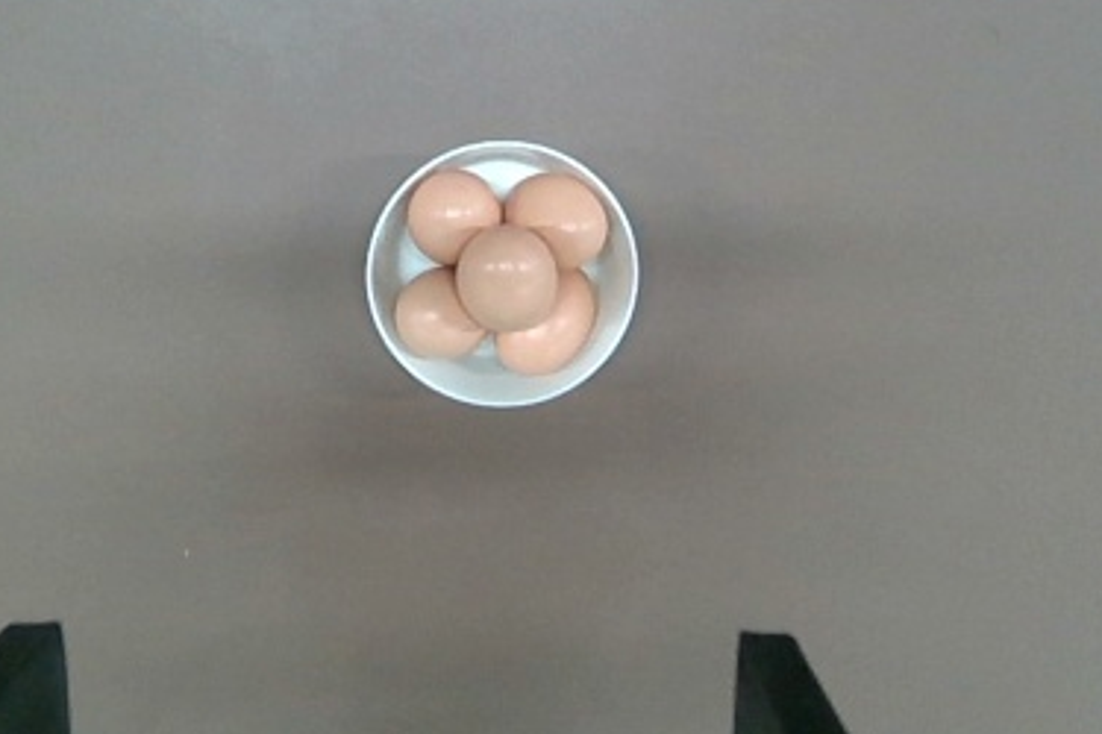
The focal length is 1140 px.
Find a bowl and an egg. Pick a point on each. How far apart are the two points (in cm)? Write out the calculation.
Bowl: at (483, 383), depth ≈ 51.8 cm
Egg: at (509, 268), depth ≈ 48.3 cm
Offset in the image plane ≈ 5.4 cm
Depth offset = 51.8 − 48.3 = 3.5 cm
Distance = √(offset in the image plane² + depth offset²) = √(5.4² + 3.5²) = 6.4 cm
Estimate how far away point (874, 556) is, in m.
0.59
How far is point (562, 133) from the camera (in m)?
0.54
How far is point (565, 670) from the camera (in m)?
0.59
